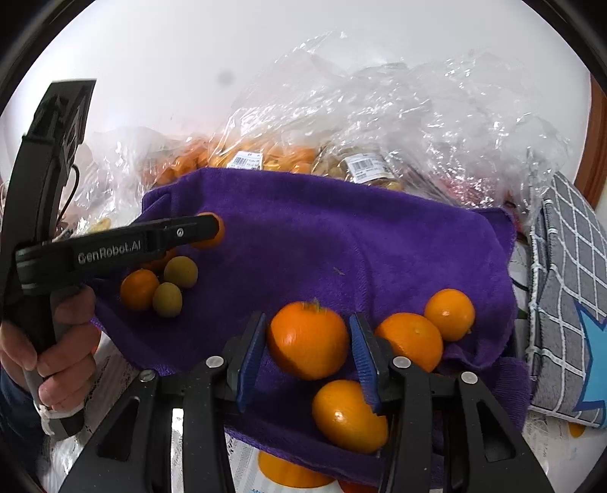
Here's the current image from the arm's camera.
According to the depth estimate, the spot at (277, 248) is 0.198m from the camera.
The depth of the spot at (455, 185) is 0.213m.
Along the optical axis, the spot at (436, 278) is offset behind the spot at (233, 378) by 0.097m.
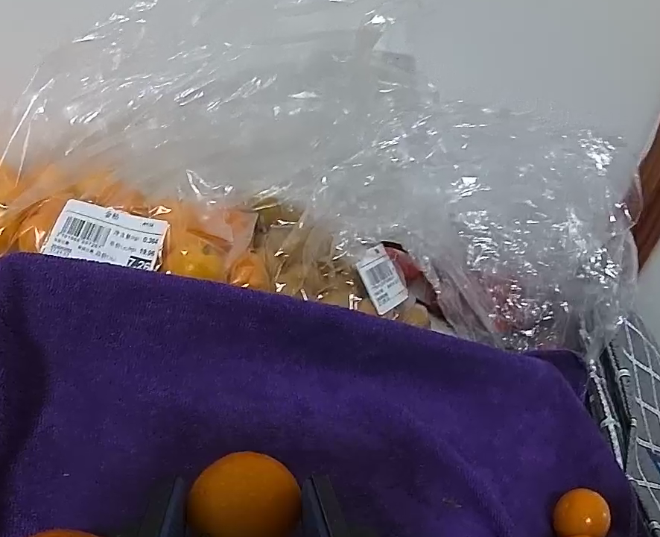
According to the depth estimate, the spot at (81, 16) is 0.223m from the camera.
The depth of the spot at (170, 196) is 0.231m.
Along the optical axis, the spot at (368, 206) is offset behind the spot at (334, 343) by 0.078m.
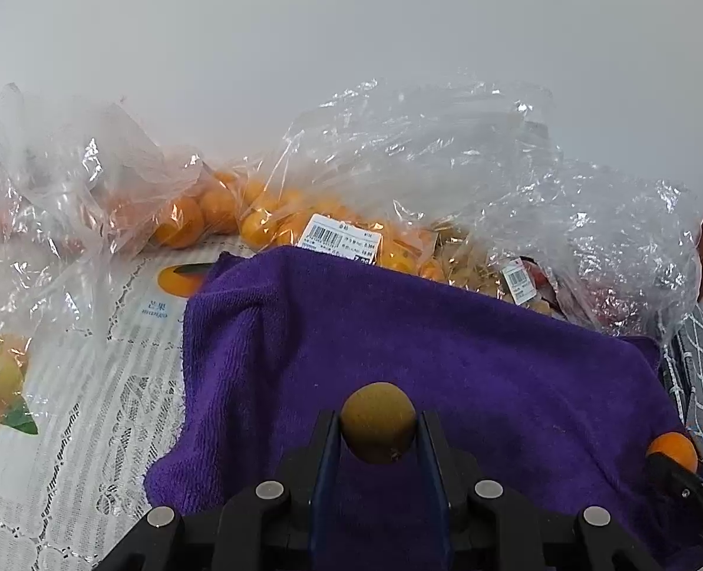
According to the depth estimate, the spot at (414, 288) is 0.235m from the camera.
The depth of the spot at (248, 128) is 0.316m.
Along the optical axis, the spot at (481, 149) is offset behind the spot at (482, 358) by 0.078m.
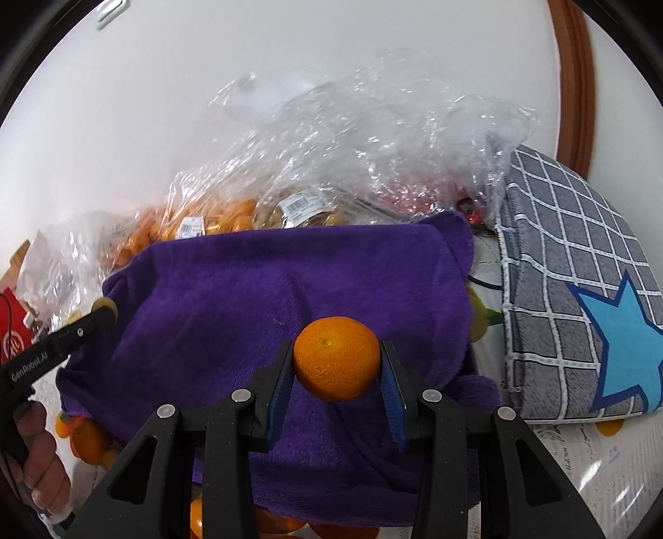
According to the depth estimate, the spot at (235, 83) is 0.192m from the camera.
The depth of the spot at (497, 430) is 0.056m.
